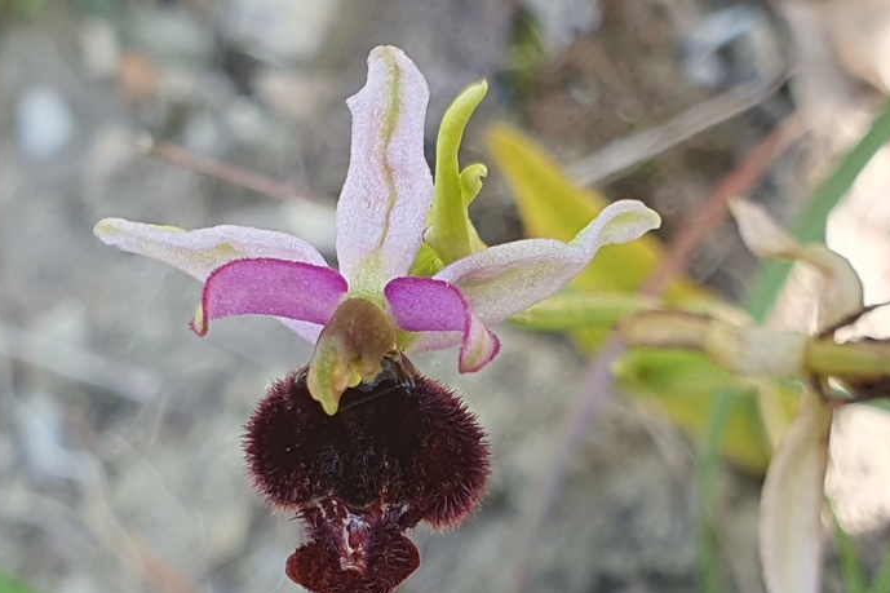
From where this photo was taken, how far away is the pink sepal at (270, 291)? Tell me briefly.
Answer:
I'd say 2.5 inches.
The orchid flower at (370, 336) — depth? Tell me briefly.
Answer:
2.5 inches, roughly.
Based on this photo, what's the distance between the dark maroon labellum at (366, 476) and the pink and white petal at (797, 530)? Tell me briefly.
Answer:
~0.8 inches
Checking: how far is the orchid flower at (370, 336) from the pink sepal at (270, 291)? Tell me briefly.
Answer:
Somewhere around 0.2 inches.
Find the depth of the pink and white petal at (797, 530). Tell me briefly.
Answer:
The pink and white petal at (797, 530) sits about 2.7 inches away.
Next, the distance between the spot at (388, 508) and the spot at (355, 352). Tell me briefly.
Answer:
Around 0.3 inches.
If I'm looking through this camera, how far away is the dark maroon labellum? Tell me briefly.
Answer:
About 2.7 inches from the camera.
